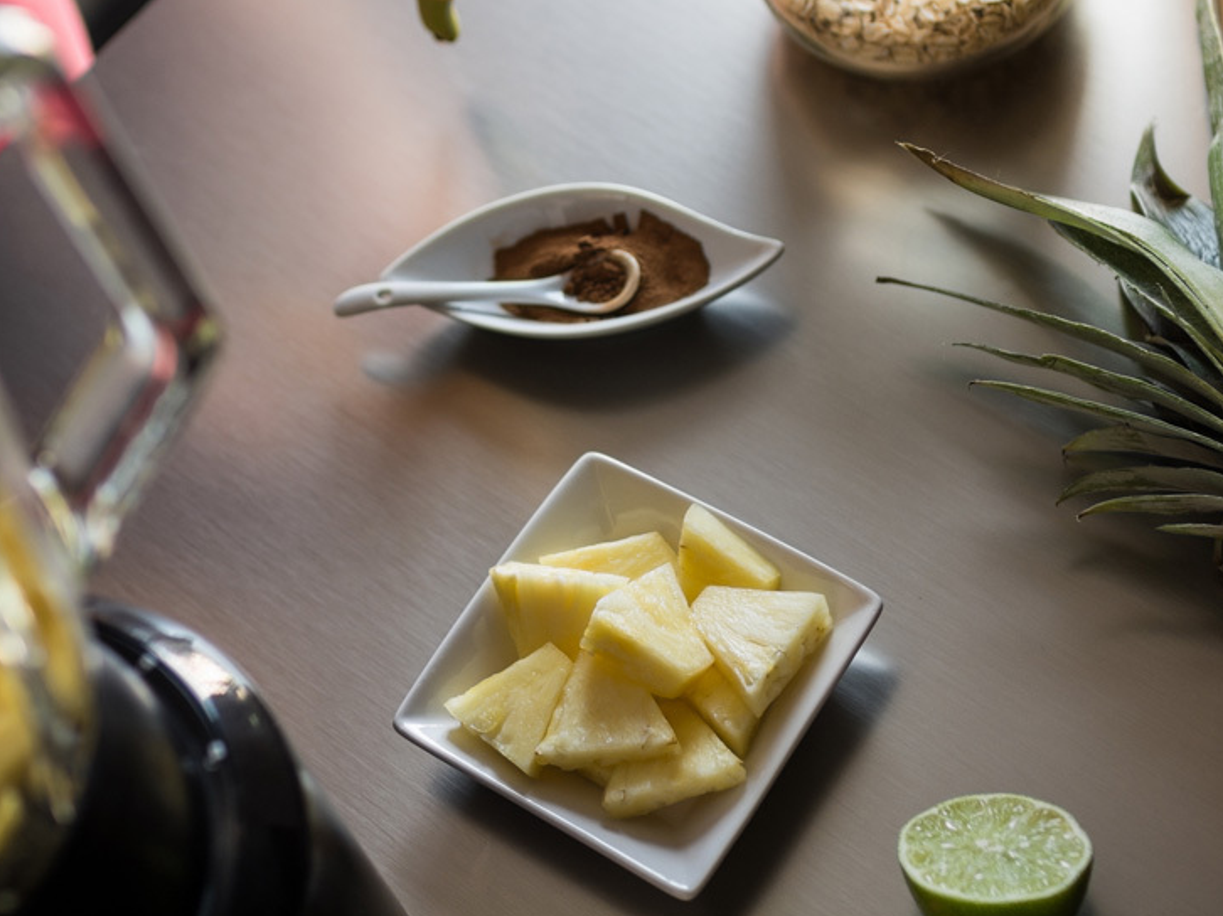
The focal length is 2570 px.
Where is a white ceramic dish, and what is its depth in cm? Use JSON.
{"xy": [573, 795], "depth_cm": 65.6}
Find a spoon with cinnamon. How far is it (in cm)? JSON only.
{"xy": [561, 290], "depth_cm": 75.5}
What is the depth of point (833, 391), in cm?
72.8
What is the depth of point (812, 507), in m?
0.707
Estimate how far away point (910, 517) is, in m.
0.698
